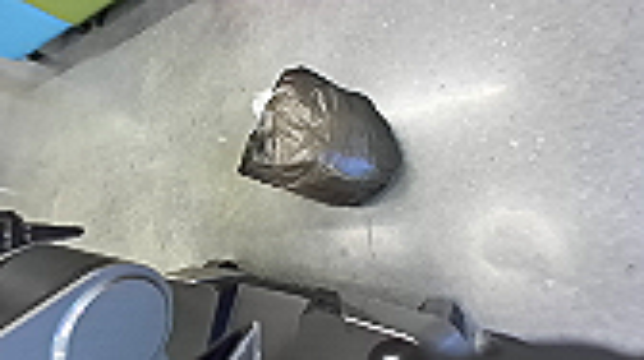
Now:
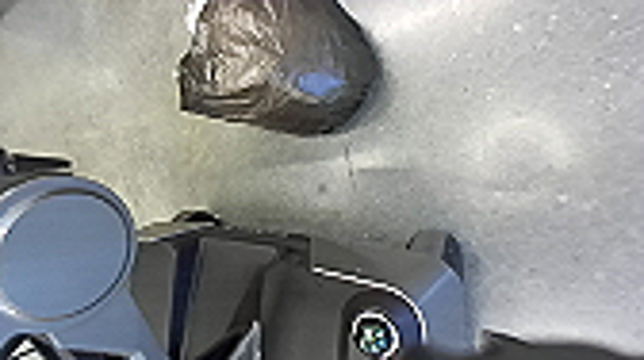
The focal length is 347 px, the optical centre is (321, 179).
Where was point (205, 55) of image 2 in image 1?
[267, 133]
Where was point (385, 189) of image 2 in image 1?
[399, 259]
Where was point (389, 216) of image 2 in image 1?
[401, 283]
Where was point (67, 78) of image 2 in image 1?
[118, 128]
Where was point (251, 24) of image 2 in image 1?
[307, 116]
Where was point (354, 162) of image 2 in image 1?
[374, 233]
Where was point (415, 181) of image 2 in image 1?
[426, 255]
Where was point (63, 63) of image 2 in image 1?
[117, 115]
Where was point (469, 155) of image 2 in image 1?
[473, 238]
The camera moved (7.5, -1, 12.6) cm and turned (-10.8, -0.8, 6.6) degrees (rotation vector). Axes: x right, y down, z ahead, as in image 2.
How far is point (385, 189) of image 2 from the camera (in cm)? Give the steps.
Match in image 1: (399, 259)
Lens distortion: small
With the camera's turn undone = (399, 259) rotated by (10.8, 0.8, -6.6) degrees = (407, 183)
Disparity in x = 407 - 385 = 22 px
Pixels from centre = 407 - 321 = 86 px
Depth = (focal length × move right - pixels from centre × move ahead) / disparity = (347 × 7.5 - 86 × 12.6) / 22 = (2602.5 - 1083.6) / 22 = 1518.9 / 22 = 69.0 cm
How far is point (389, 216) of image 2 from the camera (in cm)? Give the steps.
Match in image 1: (401, 283)
Lens distortion: small
With the camera's turn undone = (401, 283) rotated by (10.8, 0.8, -6.6) degrees = (411, 205)
Disparity in x = 411 - 389 = 22 px
Pixels from centre = 411 - 321 = 90 px
Depth = (focal length × move right - pixels from centre × move ahead) / disparity = (347 × 7.5 - 90 × 12.6) / 22 = (2602.5 - 1134) / 22 = 1468.5 / 22 = 66.8 cm
